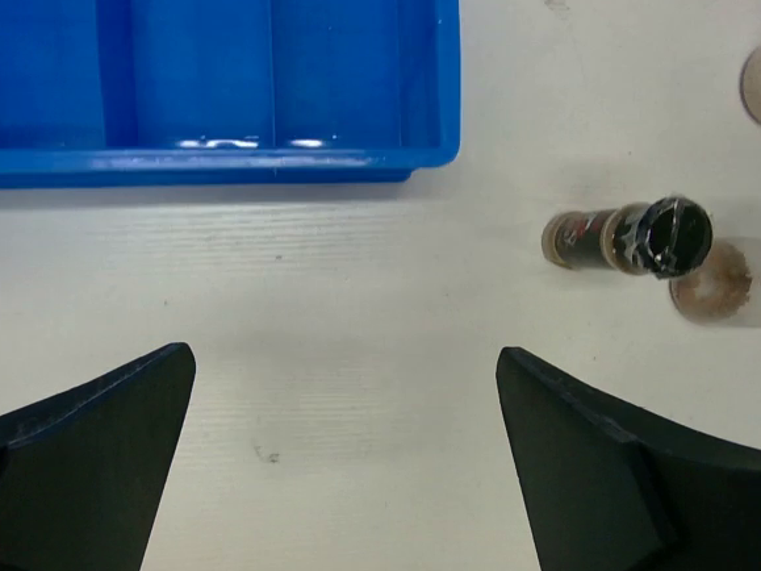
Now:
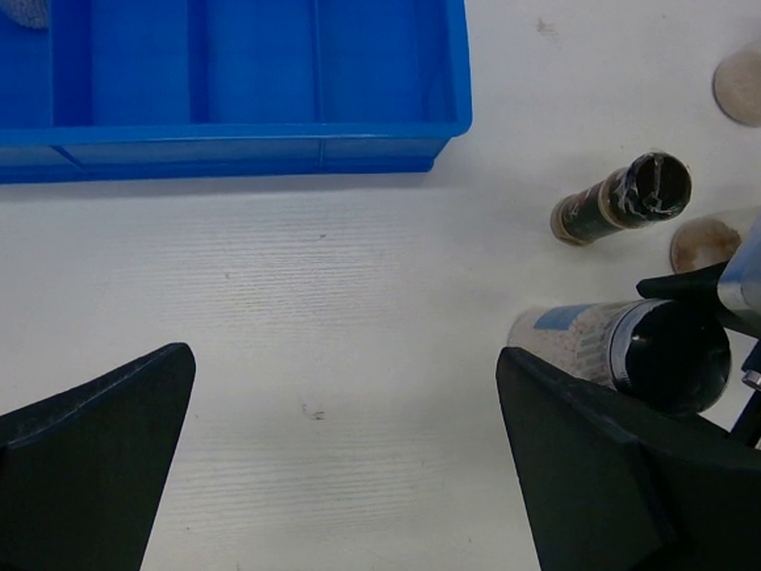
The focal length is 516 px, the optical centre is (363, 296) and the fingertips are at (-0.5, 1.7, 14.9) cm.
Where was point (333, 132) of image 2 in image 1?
[292, 162]
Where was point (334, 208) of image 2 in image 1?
[292, 224]
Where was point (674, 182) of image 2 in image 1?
[693, 235]
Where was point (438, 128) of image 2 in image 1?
[419, 155]
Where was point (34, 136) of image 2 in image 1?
out of view
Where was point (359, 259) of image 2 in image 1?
[321, 285]
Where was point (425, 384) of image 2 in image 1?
[394, 424]
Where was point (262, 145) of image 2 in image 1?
[201, 167]
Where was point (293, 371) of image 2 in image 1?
[245, 411]
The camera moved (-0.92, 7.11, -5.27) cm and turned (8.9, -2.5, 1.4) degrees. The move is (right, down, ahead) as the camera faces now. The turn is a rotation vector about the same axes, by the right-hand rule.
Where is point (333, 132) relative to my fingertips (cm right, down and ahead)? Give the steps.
Match in image 1: (292, 162)
Lens distortion: small
Corrected for the turn = (292, 162) rotated by (-8.9, 2.5, -1.4) degrees = (314, 247)
Shift in y = 247 - 132 = 115 px
Pixels from centre = 247 - 296 = -49 px
Depth = (focal length * move down - pixels from centre * move ahead) / shift = (516 * 7.11 - (-49) * (-5.27)) / 115 = (3668.76 - 258.23) / 115 = 3410.53 / 115 = 29.7 cm
Right of the camera = (x - centre x) * depth / focal length = (333 - 363) * 29.7 / 516 = -1.7 cm
Down from the camera = (y - centre y) * depth / focal length = (132 - 296) * 29.7 / 516 = -9.4 cm
From the fingertips = (right, down, depth) - fingertips = (-1.7, -9.4, 29.7) - (-0.5, 1.7, 14.9) = (-1.2, -11.1, 14.8) cm
Would the fingertips close on that exact spot? no
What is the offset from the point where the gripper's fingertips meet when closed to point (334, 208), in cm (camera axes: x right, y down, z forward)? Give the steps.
Match in image 1: (292, 224)
Lens distortion: small
Corrected for the turn = (292, 224) rotated by (-8.9, 2.5, -1.4) degrees = (315, 306)
Shift in y = 306 - 208 = 98 px
Pixels from centre = 306 - 296 = 10 px
Depth = (focal length * move down - pixels from centre * move ahead) / shift = (516 * 7.11 - 10 * (-5.27)) / 98 = (3668.76 - (-52.7)) / 98 = 3721.46 / 98 = 38.0 cm
Right of the camera = (x - centre x) * depth / focal length = (334 - 363) * 38.0 / 516 = -2.1 cm
Down from the camera = (y - centre y) * depth / focal length = (208 - 296) * 38.0 / 516 = -6.5 cm
From the fingertips = (right, down, depth) - fingertips = (-2.1, -6.5, 38.0) - (-0.5, 1.7, 14.9) = (-1.6, -8.2, 23.1) cm
Would the fingertips close on that exact spot? no
